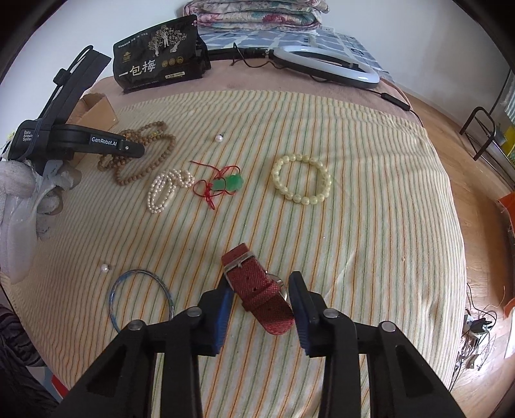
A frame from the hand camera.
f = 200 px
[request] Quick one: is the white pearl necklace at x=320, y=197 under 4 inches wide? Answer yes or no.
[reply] Yes.
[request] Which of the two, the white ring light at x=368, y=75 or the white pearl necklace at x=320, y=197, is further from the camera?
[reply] white ring light
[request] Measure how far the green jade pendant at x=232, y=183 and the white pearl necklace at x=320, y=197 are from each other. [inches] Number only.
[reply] 3.3
